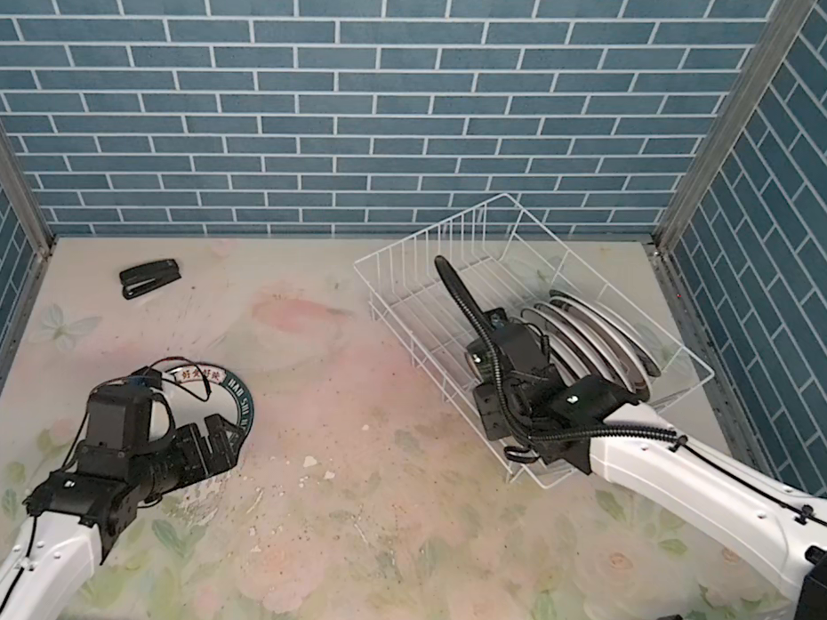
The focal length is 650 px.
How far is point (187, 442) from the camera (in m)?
0.749
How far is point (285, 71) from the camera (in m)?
1.003
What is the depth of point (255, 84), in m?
1.027
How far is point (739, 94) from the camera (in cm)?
102.5
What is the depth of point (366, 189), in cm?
118.9
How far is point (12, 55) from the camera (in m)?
0.986
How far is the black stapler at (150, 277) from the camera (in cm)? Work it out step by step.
Edges: (119, 287), (181, 267)
Physical size ≈ 11.0 cm
Apparent size = √((181 - 119)² + (287 - 267)²) = 65 px
Distance from the camera = focal length × physical size / apparent size = 650 × 11.0 / 65 = 110.0 cm
